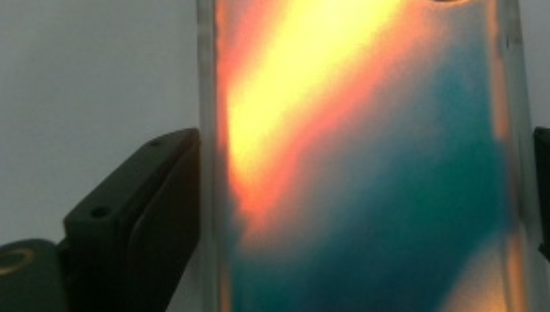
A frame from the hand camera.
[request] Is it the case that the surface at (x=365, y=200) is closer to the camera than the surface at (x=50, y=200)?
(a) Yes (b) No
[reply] (a) Yes
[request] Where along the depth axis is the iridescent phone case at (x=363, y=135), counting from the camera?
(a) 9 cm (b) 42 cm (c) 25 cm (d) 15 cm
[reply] (a) 9 cm
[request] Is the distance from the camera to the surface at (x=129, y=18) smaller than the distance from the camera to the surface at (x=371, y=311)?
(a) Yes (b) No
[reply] (b) No
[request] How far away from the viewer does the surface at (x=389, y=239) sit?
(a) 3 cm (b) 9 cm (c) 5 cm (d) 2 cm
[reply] (b) 9 cm
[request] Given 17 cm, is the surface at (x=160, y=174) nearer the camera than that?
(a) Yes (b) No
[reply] (a) Yes
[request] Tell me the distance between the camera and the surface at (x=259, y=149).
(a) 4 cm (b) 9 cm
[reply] (b) 9 cm
